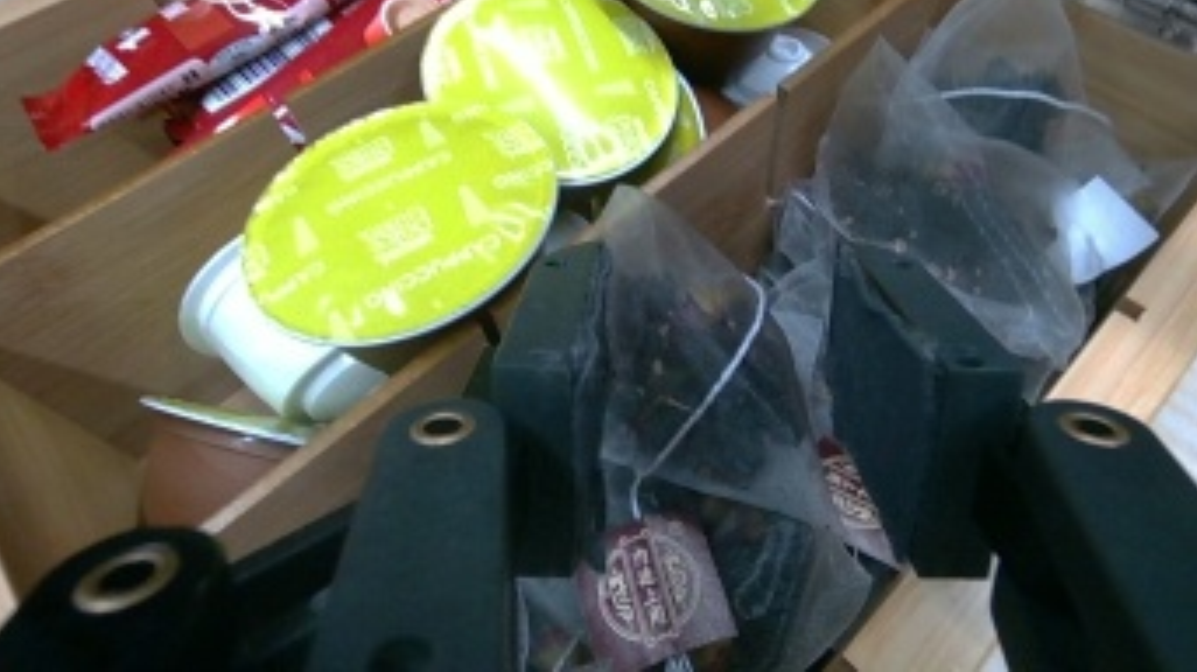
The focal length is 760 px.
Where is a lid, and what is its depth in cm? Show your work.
Location: (400, 222)
Opposite edges: (253, 295), (548, 148)
Apparent size = sqrt((548 - 253)^2 + (295 - 148)^2) = 330 px
Real size ≈ 5.2 cm
Distance from the camera = focal length * real size / apparent size = 760 * 5.2 / 330 = 12.0 cm
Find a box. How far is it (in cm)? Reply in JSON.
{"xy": [64, 239], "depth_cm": 13.4}
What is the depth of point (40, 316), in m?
0.138
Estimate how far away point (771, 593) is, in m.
0.106
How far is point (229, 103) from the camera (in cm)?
16.4
